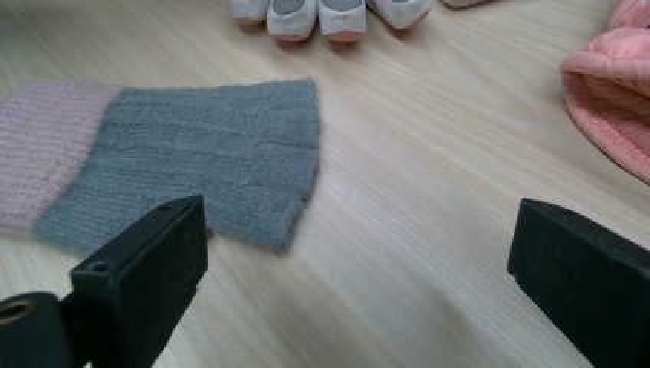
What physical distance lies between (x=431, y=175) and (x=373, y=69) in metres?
0.076

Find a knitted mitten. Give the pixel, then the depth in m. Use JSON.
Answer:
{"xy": [192, 167], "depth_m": 0.149}

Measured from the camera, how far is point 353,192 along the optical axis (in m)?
0.147

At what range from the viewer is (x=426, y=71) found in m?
0.187

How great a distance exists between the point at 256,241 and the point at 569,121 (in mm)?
160

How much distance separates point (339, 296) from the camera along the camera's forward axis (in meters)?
0.123

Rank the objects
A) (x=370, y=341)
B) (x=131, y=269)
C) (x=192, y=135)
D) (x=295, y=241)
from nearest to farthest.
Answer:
(x=131, y=269)
(x=370, y=341)
(x=295, y=241)
(x=192, y=135)

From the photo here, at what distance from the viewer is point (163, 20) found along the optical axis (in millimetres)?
225

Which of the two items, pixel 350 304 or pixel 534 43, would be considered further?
pixel 534 43

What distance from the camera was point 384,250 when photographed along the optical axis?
0.132 meters

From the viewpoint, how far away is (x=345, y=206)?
0.143 metres

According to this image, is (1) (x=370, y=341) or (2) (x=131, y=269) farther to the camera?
(1) (x=370, y=341)

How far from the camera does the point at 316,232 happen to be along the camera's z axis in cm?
13.7

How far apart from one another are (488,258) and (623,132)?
3.53 inches

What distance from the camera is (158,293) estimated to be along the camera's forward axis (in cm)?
6.6

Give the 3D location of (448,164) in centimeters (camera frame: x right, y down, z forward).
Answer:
(5.7, -0.9, 15.3)

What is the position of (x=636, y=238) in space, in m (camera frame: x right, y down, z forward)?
(0.122, 0.021, 0.130)

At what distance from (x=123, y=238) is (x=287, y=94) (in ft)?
0.407
